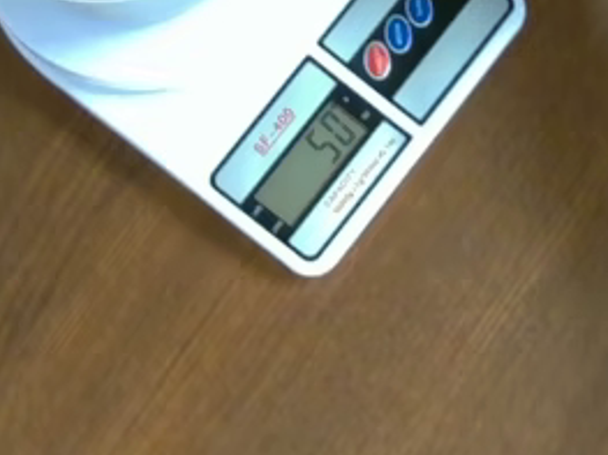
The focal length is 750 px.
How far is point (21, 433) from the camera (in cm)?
32.4
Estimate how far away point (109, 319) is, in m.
0.33
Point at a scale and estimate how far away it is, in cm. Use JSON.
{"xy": [322, 63], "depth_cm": 31.3}
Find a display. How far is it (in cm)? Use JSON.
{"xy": [331, 137], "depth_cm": 31.3}
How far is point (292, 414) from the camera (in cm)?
31.9
